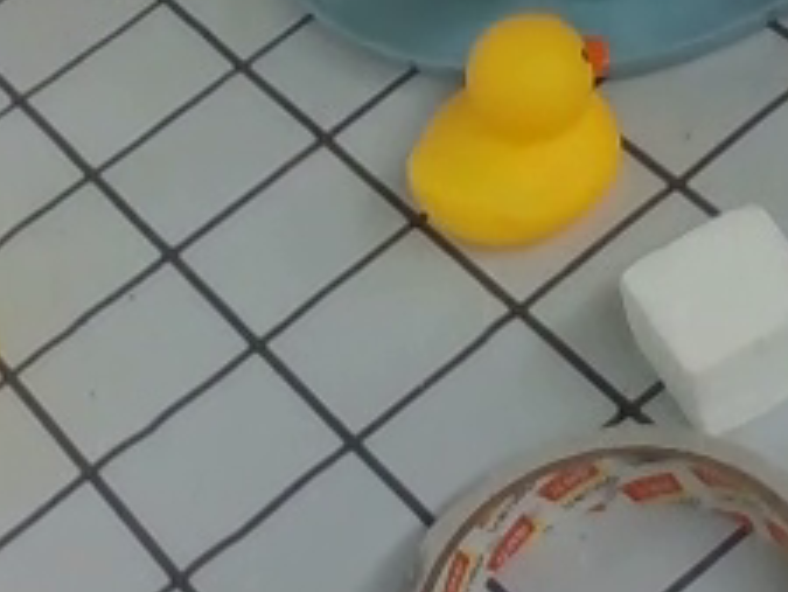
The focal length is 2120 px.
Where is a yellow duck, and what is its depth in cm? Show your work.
Position in the image: (516, 159)
Edge pixels: (470, 239), (586, 39)
Size in the image = sqrt((586 - 470)^2 + (239 - 39)^2) = 231 px
Real size: about 5.2 cm
Depth = focal length * real size / size in the image = 2120 * 5.2 / 231 = 47.7 cm
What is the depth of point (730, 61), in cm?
51.3
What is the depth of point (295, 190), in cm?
52.2
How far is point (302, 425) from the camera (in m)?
0.48
